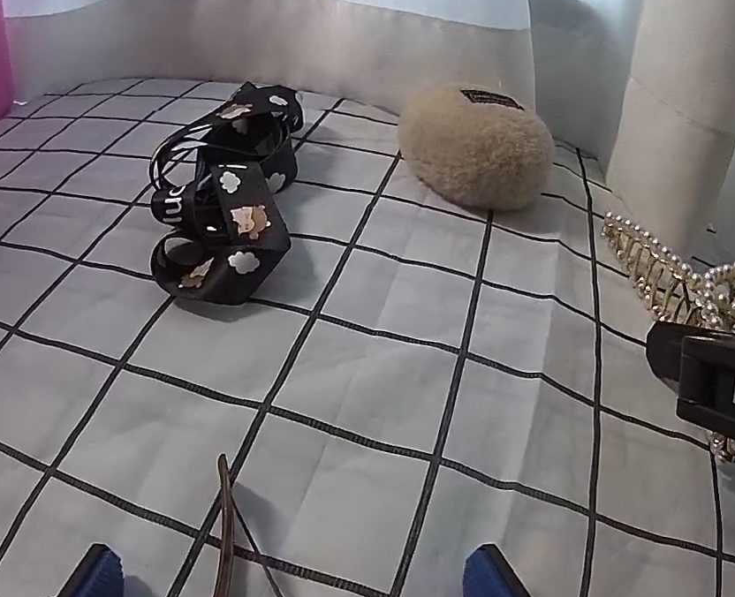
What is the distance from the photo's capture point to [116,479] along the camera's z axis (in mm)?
119

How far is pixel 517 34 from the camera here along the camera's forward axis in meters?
0.22

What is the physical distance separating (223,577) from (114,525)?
0.100 ft

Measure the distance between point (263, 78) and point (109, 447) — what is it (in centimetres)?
26.8

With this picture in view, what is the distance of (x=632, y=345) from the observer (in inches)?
6.98

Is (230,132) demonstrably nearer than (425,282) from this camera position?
No

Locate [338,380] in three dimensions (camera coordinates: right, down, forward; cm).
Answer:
(-0.8, 2.3, 14.9)

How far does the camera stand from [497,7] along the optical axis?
216 mm

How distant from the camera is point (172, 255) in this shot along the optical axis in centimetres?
17.1

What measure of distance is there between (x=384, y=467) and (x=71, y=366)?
9.6 cm

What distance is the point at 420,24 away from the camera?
0.778 feet

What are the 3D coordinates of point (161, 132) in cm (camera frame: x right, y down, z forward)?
(-10.3, -9.1, 26.0)

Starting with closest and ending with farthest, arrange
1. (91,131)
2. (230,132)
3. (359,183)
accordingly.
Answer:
1. (230,132)
2. (359,183)
3. (91,131)

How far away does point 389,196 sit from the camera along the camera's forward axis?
0.22 metres

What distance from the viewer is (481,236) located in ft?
0.69

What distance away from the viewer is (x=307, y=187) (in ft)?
0.74

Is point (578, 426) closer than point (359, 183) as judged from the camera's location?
Yes

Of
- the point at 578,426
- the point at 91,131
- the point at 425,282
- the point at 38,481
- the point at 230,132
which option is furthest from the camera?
the point at 91,131

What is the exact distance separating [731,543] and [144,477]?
0.17m

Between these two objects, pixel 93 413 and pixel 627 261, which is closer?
pixel 93 413

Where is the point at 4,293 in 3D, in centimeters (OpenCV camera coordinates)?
(-12.9, -0.8, 16.5)

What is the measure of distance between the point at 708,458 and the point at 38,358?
216mm

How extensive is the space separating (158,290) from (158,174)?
1.92 inches
